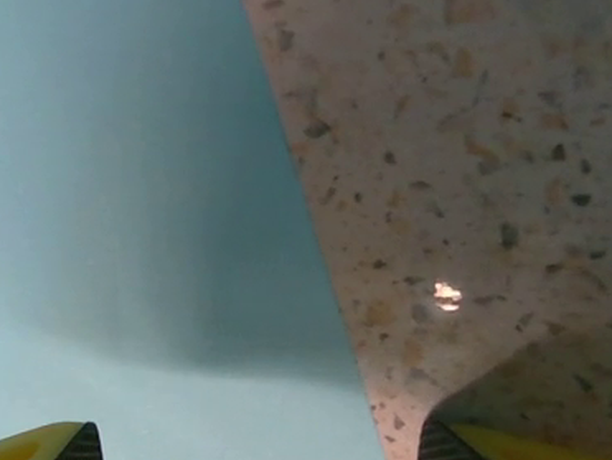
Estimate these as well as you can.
Input: Say the depth of the point at 594,14.
[1] 66 mm
[2] 20 mm
[3] 30 mm
[4] 44 mm
Output: 1
Input: Please report the distance between the lens and the point at 309,139.
[1] 196 mm
[2] 127 mm
[3] 83 mm
Output: 3
Input: depth of the point at 248,129
[1] 178 mm
[2] 86 mm
[3] 372 mm
Output: 2
Input: Based on this photo, what's the distance between the point at 522,459 and the point at 594,14?
[1] 50 mm
[2] 27 mm
Output: 1
Input: Estimate depth: the point at 357,251.
[1] 179 mm
[2] 86 mm
[3] 42 mm
[4] 372 mm
Output: 2
